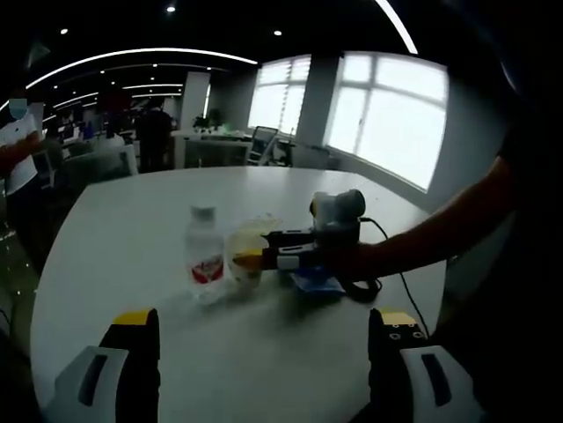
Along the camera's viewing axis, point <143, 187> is 623 mm out.
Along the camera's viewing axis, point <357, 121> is 2108 mm out.
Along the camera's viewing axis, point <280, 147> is 2079 mm out.
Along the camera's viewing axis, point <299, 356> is 227 mm out.
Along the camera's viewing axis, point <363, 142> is 2130 mm out.
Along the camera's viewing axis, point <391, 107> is 1645 mm out.
